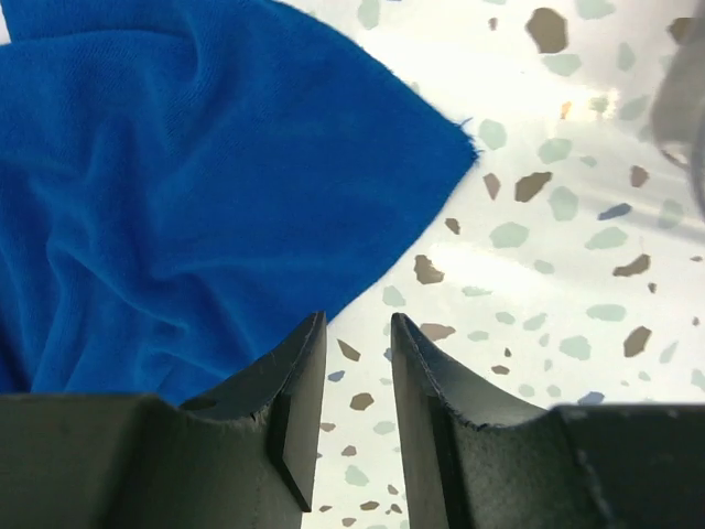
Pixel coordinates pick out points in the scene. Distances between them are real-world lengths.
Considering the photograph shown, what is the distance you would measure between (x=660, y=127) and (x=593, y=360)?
5.17 inches

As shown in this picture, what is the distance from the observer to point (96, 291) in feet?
0.830

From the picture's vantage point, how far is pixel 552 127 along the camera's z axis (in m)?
0.209

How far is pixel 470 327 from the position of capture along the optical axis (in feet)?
0.826

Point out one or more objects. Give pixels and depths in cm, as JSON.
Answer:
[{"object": "blue towel", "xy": [165, 165], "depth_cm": 22.5}]

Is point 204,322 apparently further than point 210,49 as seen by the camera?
Yes

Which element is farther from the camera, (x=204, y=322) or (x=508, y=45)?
(x=204, y=322)

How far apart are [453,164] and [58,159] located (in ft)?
0.684

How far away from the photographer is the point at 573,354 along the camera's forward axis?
0.253m

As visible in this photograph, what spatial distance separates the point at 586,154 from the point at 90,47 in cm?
24.8

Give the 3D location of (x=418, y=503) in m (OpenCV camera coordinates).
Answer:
(0.011, 0.045, 0.084)

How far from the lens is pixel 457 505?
0.197 feet

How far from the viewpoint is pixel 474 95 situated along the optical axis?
0.207 m

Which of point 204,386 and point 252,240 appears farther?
point 204,386

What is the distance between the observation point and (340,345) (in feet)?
0.859

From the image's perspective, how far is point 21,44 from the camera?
210 millimetres

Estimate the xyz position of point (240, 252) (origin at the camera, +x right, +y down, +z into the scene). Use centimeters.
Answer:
(-6.7, -1.0, 23.9)

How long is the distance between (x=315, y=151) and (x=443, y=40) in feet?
0.259
